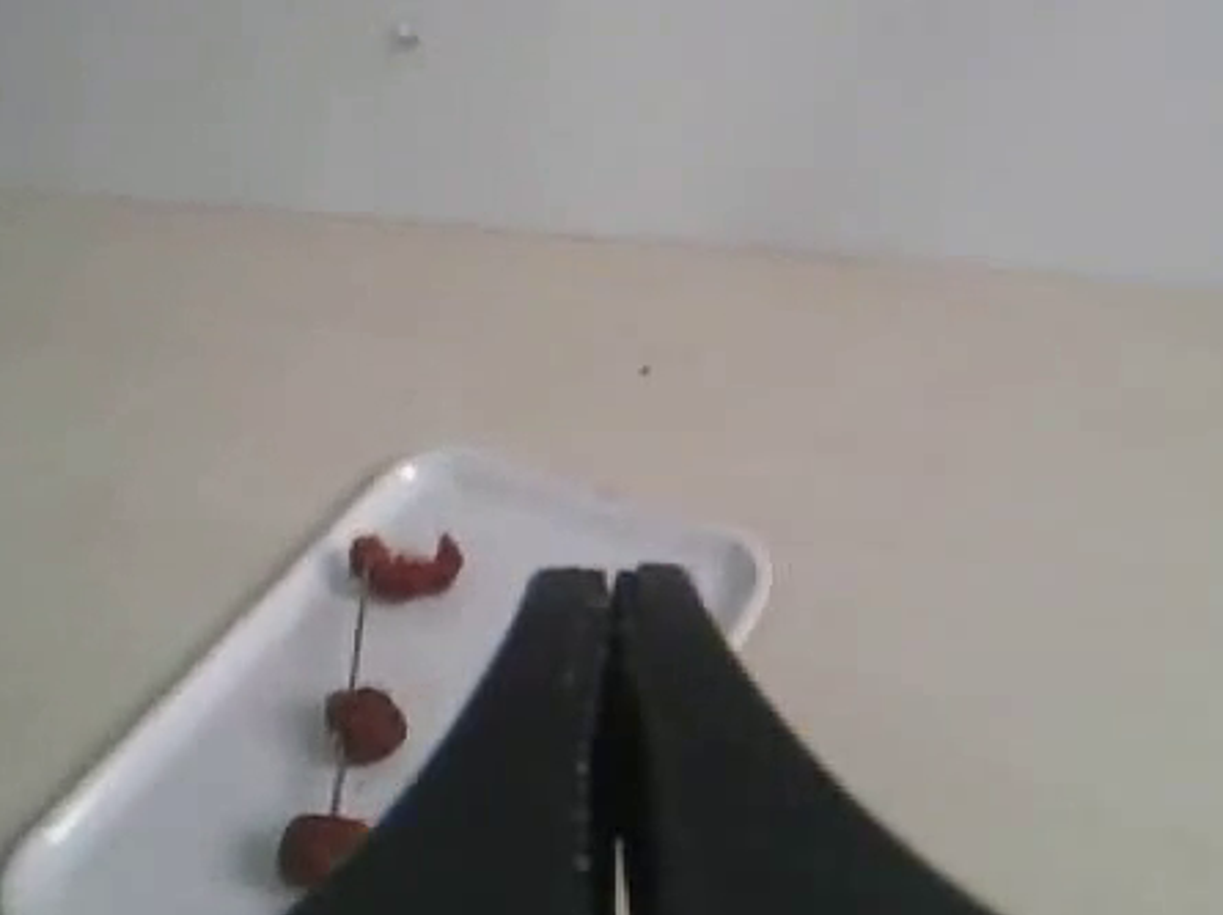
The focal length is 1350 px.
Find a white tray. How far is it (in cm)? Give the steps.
Location: (138, 886)
Edges: (2, 908), (637, 509)
Apparent span = sqrt((637 - 2)**2 + (908 - 509)**2) = 750 px
Physical span ~ 27.3 cm
Distance = focal length * physical span / apparent span = 1350 * 27.3 / 750 = 49.1 cm
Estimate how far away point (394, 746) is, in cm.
49.4
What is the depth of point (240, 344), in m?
0.74
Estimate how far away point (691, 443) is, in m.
0.62
